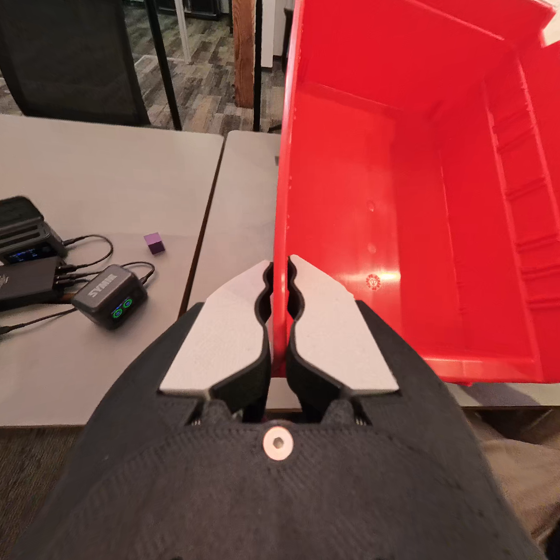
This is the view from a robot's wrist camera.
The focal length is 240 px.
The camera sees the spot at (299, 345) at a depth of 7.5 centimetres.
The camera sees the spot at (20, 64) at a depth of 80.1 centimetres.
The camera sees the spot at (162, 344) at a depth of 7.5 centimetres.
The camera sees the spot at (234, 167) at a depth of 61.4 centimetres.
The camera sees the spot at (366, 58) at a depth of 22.6 centimetres.
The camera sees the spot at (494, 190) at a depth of 21.2 centimetres.
